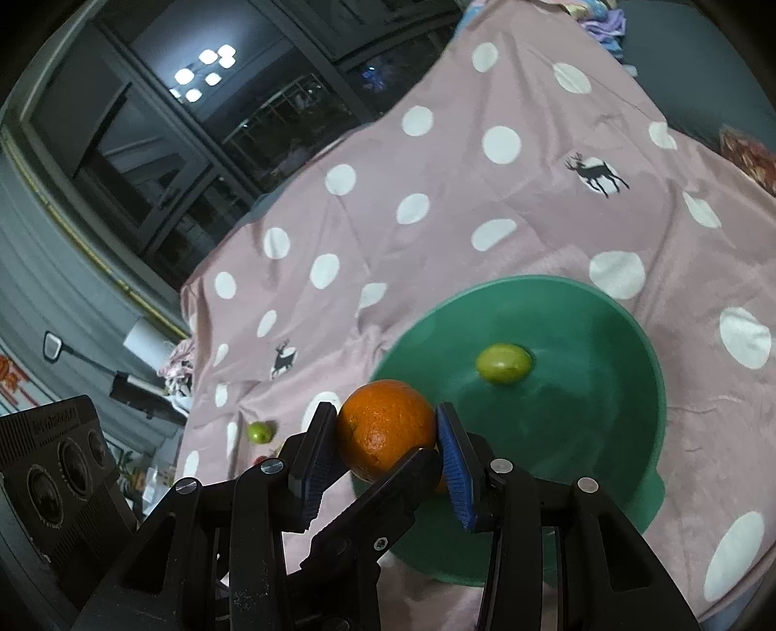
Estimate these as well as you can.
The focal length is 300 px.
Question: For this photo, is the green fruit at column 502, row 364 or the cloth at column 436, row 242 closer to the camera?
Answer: the green fruit

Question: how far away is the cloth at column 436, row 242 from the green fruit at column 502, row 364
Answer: approx. 10.2 inches

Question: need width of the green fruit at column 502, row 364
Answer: approx. 1.3 inches

